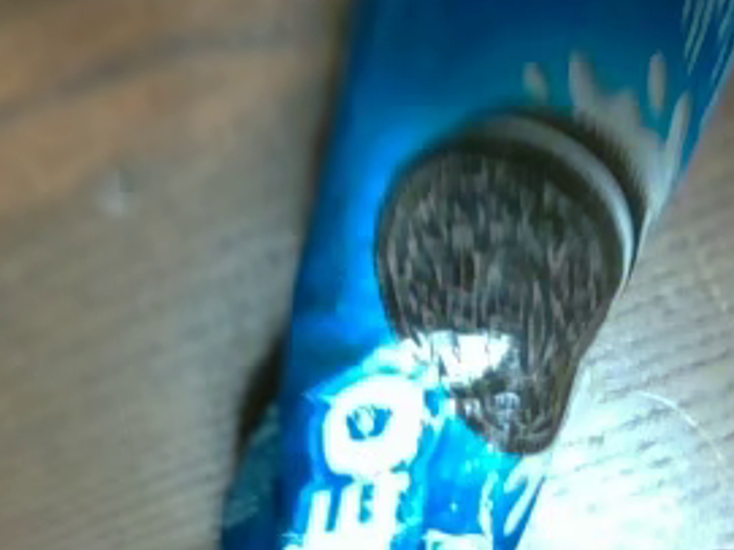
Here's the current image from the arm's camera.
- Measure the straight-line distance from pixel (423, 518) to pixel (193, 14). Give it in m. Just the number.
= 0.088
- Depth-wise, pixel (185, 277) or pixel (423, 518): which comes first?
= pixel (423, 518)
- How far is pixel (545, 209) from where the picture was taken (m)? Just the number.
= 0.112
- Could you figure out which of pixel (193, 14) and pixel (380, 177) is farther away?
= pixel (193, 14)
- How far into the scene is pixel (44, 174), counting from the camera (m)? Just the number.
= 0.154
- I want to know how far pixel (150, 334) is from the camera. Give it in m. Just the number.
= 0.164
